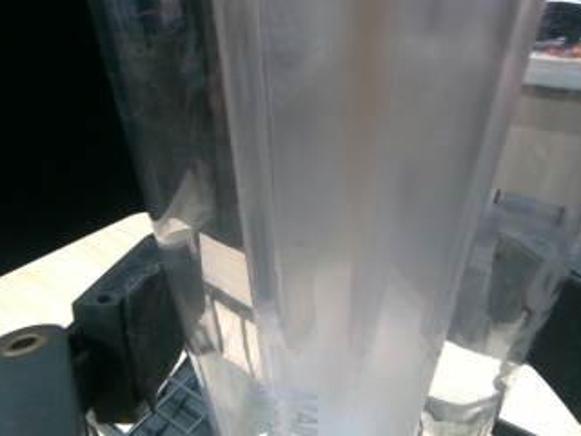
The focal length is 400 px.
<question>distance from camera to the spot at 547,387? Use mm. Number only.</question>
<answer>283</answer>
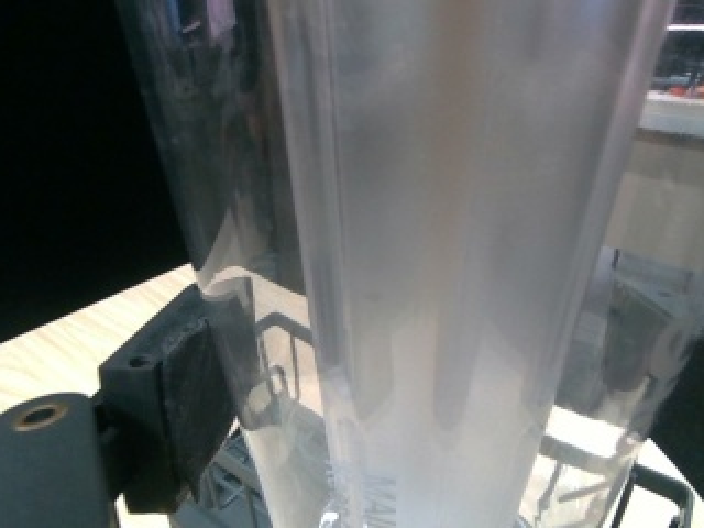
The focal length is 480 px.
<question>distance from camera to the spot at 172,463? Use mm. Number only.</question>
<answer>70</answer>
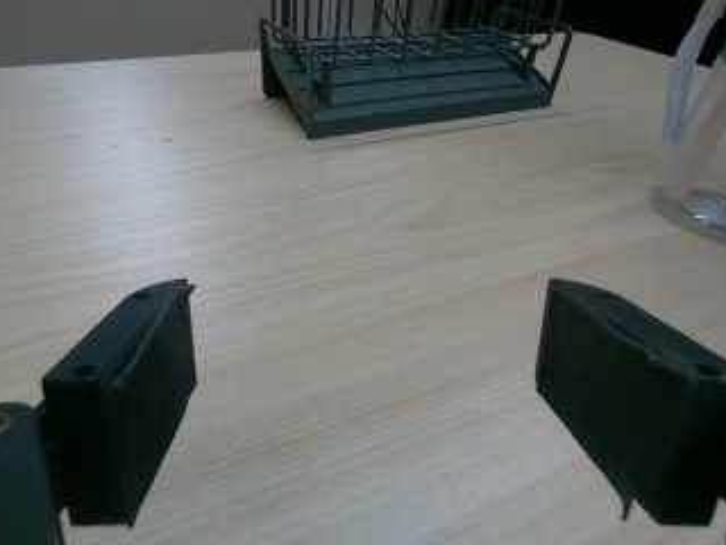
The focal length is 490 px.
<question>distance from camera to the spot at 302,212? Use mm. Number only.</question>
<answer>276</answer>
